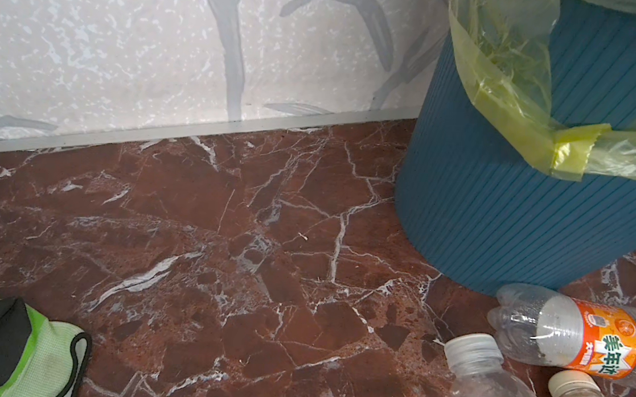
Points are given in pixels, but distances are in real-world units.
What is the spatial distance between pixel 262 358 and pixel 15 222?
311 millimetres

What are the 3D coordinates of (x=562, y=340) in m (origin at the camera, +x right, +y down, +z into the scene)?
(0.192, 0.109, 0.352)

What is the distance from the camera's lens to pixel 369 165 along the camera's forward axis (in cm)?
49.8

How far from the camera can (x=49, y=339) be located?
0.309 m

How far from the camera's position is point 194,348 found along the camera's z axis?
337 mm

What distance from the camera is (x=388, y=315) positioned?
1.281 ft

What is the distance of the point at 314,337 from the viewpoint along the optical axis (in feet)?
1.198

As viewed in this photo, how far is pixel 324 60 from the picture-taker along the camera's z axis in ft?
1.662

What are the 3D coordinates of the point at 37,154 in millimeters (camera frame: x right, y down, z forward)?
(-357, -53, 431)

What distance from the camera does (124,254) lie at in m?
0.376

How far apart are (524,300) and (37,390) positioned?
42.5cm

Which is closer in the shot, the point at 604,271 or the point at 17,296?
the point at 17,296

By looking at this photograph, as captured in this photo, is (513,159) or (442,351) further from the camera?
(442,351)

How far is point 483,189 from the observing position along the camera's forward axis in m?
0.332

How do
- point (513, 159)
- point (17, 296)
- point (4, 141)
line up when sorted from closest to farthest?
point (513, 159) → point (17, 296) → point (4, 141)

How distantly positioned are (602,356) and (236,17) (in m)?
0.450

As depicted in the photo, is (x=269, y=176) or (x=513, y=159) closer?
(x=513, y=159)

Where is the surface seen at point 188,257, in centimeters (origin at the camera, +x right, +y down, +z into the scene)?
(-13.9, 5.9, 38.7)

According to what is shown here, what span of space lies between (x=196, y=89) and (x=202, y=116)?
0.137 ft

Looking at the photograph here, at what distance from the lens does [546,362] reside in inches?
14.09

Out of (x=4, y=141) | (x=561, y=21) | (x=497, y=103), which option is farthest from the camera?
(x=4, y=141)

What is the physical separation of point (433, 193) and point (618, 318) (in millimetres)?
167
